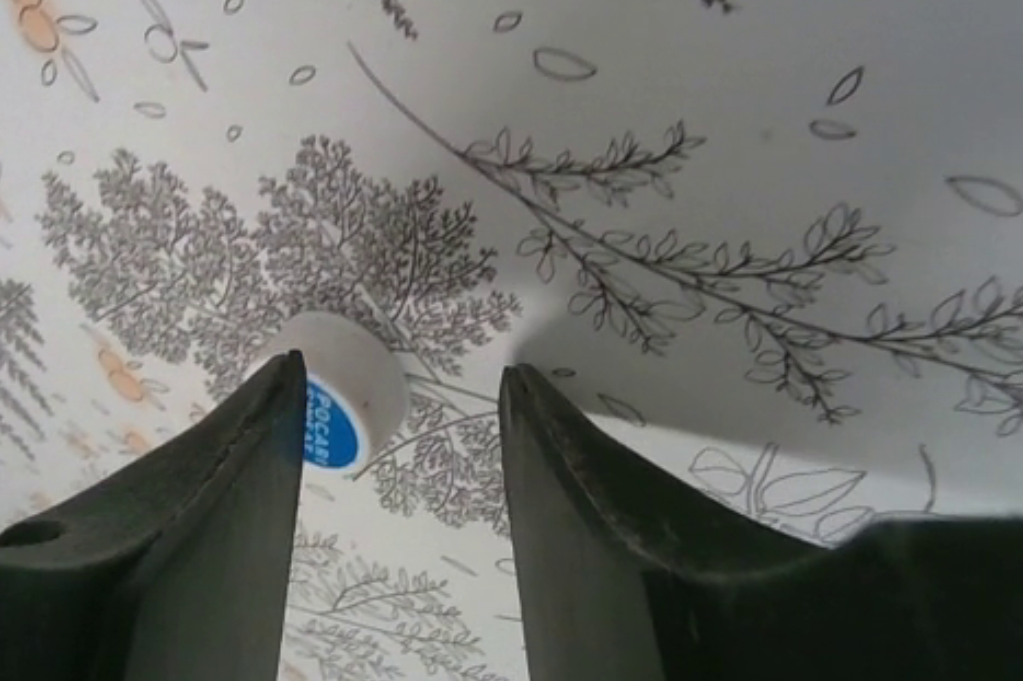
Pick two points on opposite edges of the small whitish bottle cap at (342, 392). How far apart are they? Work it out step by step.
Real size: about 2.9 cm
Endpoints: (304, 314), (373, 454)
Size in pixels = sqrt((373 - 304)^2 + (454 - 314)^2) = 156 px
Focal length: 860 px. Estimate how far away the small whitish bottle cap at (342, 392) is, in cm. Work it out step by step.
Depth = focal length * real size / size in pixels = 860 * 2.9 / 156 = 16.0 cm
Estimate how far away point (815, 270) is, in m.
0.112
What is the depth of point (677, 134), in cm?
11.1
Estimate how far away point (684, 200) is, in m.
0.116
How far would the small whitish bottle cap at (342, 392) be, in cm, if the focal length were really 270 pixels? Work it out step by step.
Depth = focal length * real size / size in pixels = 270 * 2.9 / 156 = 5.0 cm
